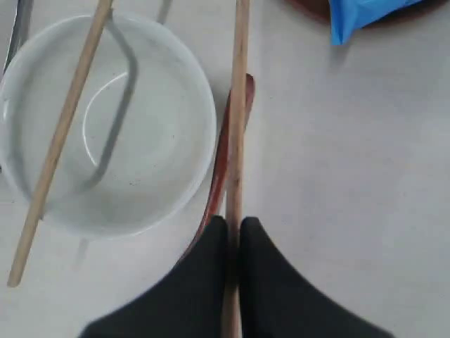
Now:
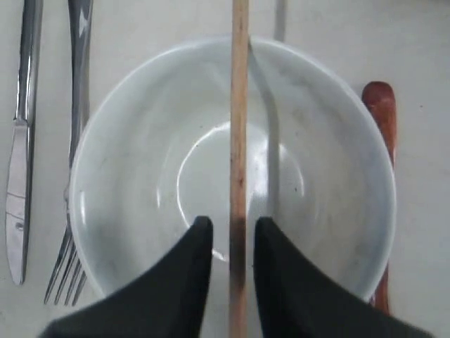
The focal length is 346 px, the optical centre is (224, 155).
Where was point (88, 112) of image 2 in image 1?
[25, 40]
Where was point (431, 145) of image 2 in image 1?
[269, 125]
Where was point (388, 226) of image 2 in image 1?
[205, 165]
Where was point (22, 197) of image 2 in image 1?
out of view
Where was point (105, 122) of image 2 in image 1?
[32, 54]
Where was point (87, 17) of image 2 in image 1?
out of view
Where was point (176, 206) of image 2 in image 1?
[83, 130]
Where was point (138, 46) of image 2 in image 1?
out of view
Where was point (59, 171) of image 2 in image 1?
out of view
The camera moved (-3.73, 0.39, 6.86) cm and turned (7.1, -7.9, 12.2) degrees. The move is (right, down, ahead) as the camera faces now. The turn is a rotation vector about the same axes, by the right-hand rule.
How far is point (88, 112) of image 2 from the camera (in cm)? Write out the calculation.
In image 1: (25, 40)
Lens distortion: small
Corrected for the turn = (25, 40) rotated by (-7.1, 7.9, -12.2) degrees = (75, 127)
Parallax in y = 127 - 112 = 15 px
Pixels from centre = 127 - 155 = -28 px
Depth = (focal length * move down - pixels from centre * move ahead) / parallax = (346 * 0.39 - (-28) * 6.86) / 15 = (134.94 - (-192.08)) / 15 = 327.02 / 15 = 21.8 cm
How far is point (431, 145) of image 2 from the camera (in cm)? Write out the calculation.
In image 1: (269, 125)
Lens distortion: small
Corrected for the turn = (269, 125) rotated by (-7.1, 7.9, -12.2) degrees = (315, 153)
Parallax in x = 315 - 431 = -116 px
Pixels from centre = 315 - 224 = 91 px
Depth = (focal length * move right - pixels from centre * move ahead) / parallax = (346 * (-3.73) - 91 * 6.86) / (-116) = (-1290.58 - 624.26) / (-116) = -1914.84 / (-116) = 16.5 cm
